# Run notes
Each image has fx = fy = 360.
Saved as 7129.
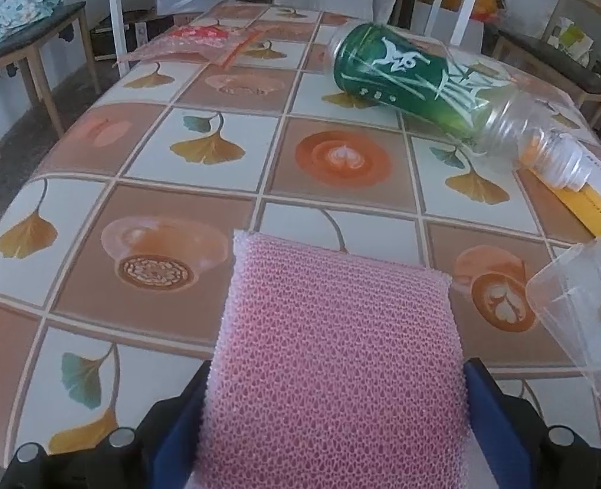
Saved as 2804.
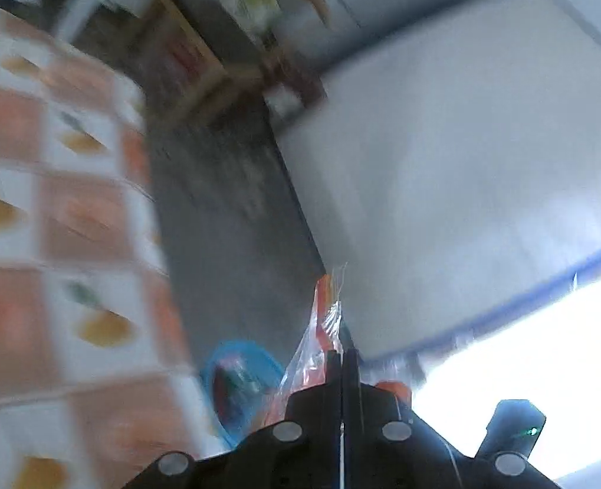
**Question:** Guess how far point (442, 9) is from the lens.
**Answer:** Maybe 1617 mm.

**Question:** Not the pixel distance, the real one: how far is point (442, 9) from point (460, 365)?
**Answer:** That's roughly 2212 mm.

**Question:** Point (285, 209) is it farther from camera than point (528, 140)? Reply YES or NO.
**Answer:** YES

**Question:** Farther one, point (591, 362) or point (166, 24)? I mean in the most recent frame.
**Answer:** Farther: point (591, 362)

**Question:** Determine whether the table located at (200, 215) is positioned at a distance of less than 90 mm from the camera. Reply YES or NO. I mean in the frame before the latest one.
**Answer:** NO

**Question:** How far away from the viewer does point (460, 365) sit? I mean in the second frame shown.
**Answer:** It's 2125 mm away.

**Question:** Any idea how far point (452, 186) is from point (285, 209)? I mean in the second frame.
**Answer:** 759 mm

